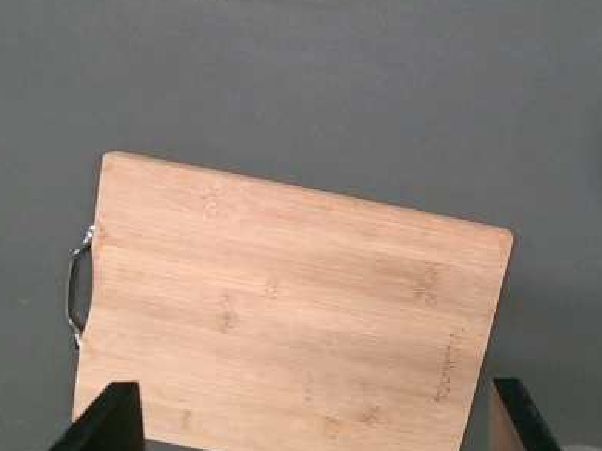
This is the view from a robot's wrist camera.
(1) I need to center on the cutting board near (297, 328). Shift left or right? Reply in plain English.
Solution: Going by the photo, left.
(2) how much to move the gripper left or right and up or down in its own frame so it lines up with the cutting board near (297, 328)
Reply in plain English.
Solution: Go 38 millimeters left and 79 millimeters down.
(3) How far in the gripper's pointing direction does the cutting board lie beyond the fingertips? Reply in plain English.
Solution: The cutting board is 326 millimeters ahead.
